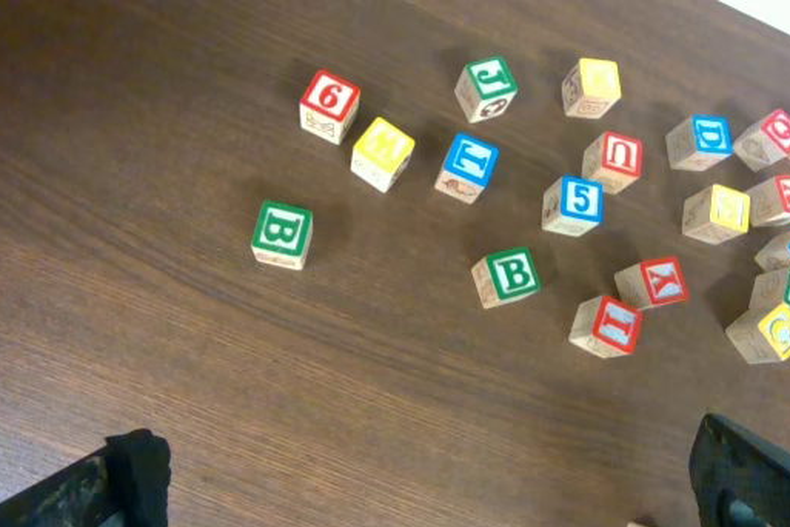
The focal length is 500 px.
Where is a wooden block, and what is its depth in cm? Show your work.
Location: (282, 233)
Opposite edges: (256, 229), (310, 242)
Apparent size = √((310 − 256)² + (242 − 229)²) = 56 px
True size ≈ 3.3 cm
Depth = focal length × true size / apparent size = 500 × 3.3 / 56 = 29.5 cm
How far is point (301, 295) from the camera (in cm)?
32.1
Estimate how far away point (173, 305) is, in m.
0.306
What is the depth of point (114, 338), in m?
0.295
